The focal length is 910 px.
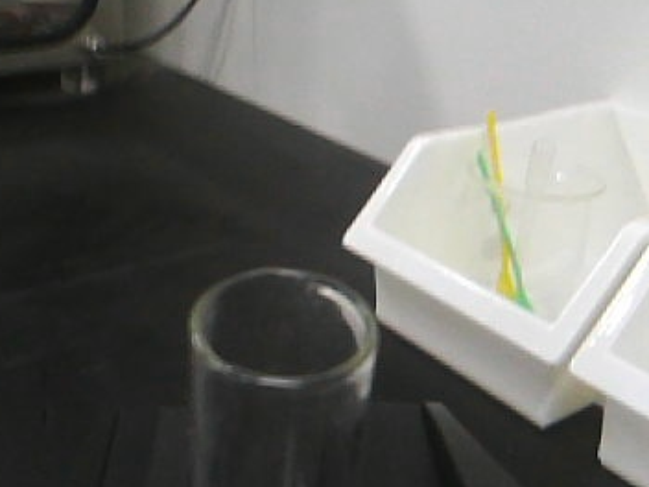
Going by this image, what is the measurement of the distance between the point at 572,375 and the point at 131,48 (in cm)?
69.6

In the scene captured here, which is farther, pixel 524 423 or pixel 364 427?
pixel 524 423

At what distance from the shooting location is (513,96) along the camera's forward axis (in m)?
0.733

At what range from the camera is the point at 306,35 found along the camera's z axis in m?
0.919

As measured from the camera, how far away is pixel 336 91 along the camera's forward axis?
900 mm

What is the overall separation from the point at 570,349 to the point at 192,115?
0.598 m

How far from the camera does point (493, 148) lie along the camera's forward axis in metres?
0.568

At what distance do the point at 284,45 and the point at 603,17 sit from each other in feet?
1.250

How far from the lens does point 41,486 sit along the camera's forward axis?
434mm

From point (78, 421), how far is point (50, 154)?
0.401 meters

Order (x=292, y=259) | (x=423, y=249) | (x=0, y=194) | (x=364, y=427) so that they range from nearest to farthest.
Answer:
(x=364, y=427), (x=423, y=249), (x=292, y=259), (x=0, y=194)

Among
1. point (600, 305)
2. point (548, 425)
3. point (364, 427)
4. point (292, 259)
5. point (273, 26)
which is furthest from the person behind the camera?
point (273, 26)

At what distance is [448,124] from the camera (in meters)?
0.792

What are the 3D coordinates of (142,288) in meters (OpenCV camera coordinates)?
(-0.126, 0.032, 0.627)

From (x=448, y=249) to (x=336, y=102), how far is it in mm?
369

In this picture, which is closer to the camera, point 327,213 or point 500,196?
point 500,196

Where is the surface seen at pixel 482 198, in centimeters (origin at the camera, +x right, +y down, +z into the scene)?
(9.8, -2.8, 57.7)

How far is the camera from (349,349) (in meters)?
0.101

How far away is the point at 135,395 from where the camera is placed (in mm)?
508

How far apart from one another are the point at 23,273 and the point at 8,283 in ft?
0.055

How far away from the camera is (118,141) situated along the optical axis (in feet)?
2.836

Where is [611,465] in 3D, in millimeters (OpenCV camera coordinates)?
(140, 109, 461)

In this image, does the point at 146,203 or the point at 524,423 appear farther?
the point at 146,203
